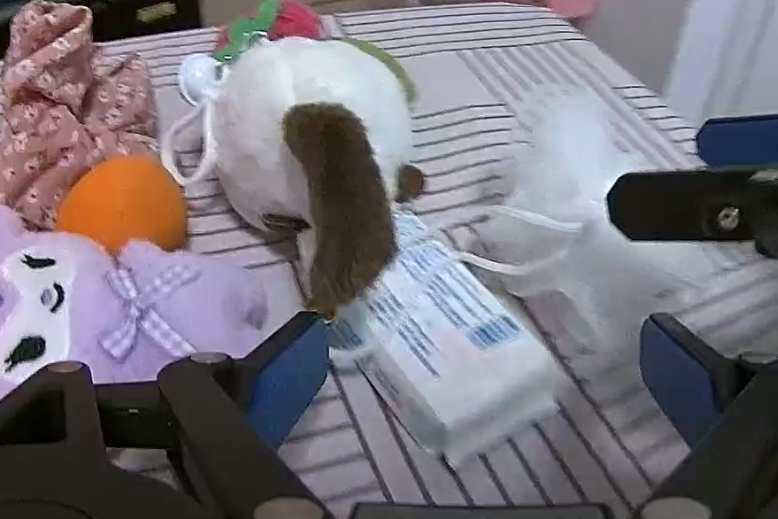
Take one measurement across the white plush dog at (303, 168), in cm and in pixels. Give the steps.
Actual span ~ 7.2 cm
Endpoints: (250, 224), (394, 74)
Span in the image = sqrt((394 - 250)**2 + (224 - 74)**2) = 208 px
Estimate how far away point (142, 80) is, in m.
0.254
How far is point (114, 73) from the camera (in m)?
0.251
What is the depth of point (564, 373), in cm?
20.5
